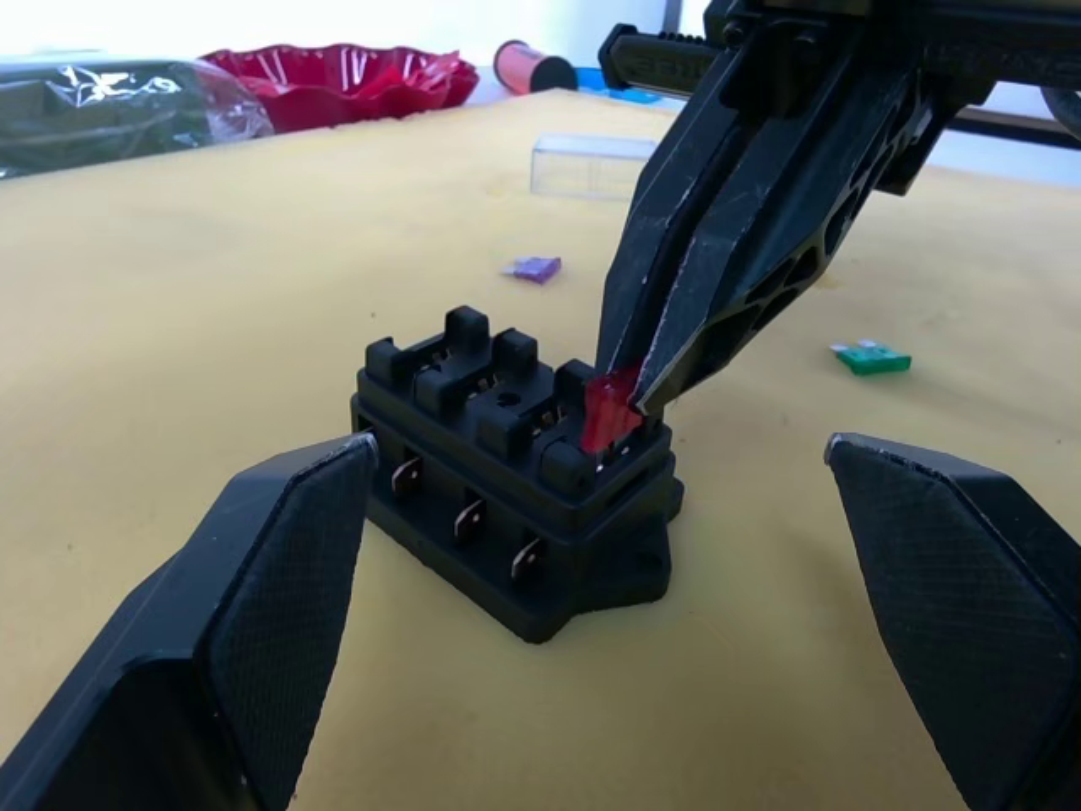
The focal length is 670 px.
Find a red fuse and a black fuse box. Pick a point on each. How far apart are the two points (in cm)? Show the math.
Red fuse: at (610, 418), depth ≈ 11.6 cm
Black fuse box: at (546, 531), depth ≈ 12.0 cm
Gap across the image ≈ 2.3 cm
Depth gap = 12.0 − 11.6 = 0.4 cm
Total distance = √(gap across the image² + depth gap²) = √(2.3² + 0.4²) = 2.3 cm
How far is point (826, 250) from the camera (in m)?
0.11
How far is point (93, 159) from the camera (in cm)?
39.8
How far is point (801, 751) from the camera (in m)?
0.10
